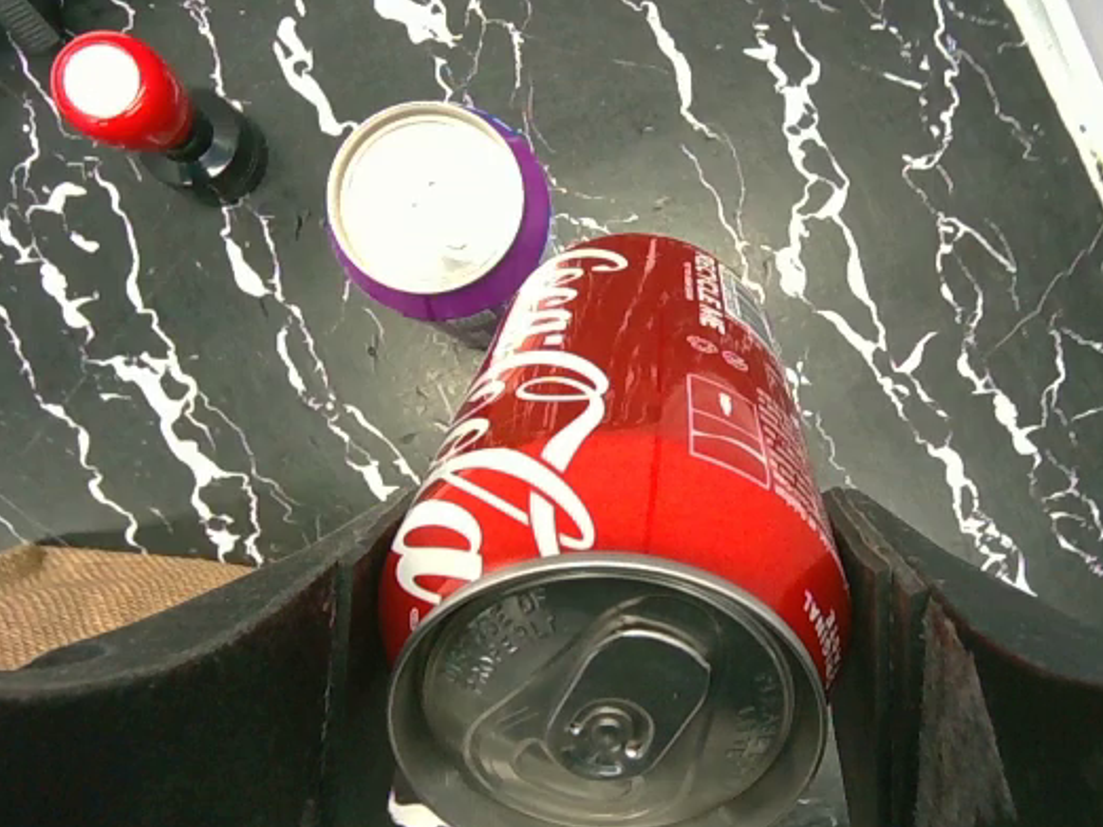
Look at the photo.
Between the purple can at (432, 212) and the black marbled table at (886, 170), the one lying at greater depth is the black marbled table.
